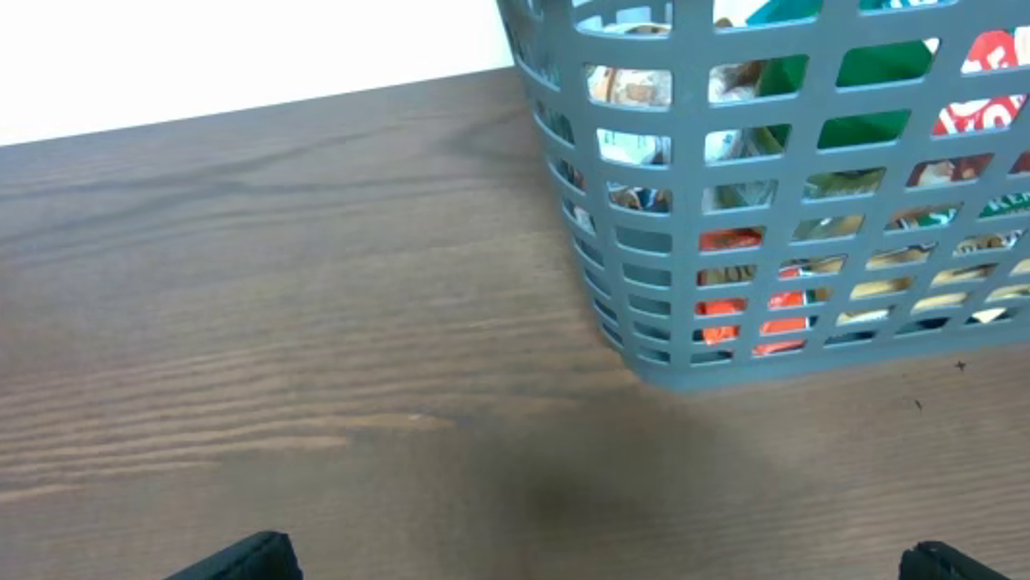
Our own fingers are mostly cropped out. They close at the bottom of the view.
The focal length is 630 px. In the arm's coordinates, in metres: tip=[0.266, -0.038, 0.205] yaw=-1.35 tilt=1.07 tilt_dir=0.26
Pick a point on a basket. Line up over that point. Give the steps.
Basket: at (909, 203)
Going straight down, the gripper lands: below the picture
Error right in the picture ≈ 0.107 m
Error up in the picture ≈ 0.143 m
Picture right, in the arm's axes = (cos(yaw), sin(yaw)) = (cos(-1.35), sin(-1.35)) = (0.219, -0.976)
Picture up, in the arm's axes = (-sin(yaw), cos(yaw)) = (0.976, 0.219)
Move = error right × picture right + error up × picture up = 0.107 × (0.219, -0.976) + 0.143 × (0.976, 0.219) = (0.163, -0.073) m
Goal = tip + move = (0.266, -0.038) + (0.163, -0.073) = (0.429, -0.111) m
Length of the move = √(0.163² + (-0.073)²) = 0.179 m
Lined up before the move (within 0.02 m)? 0.179 ≥ 0.02, so no
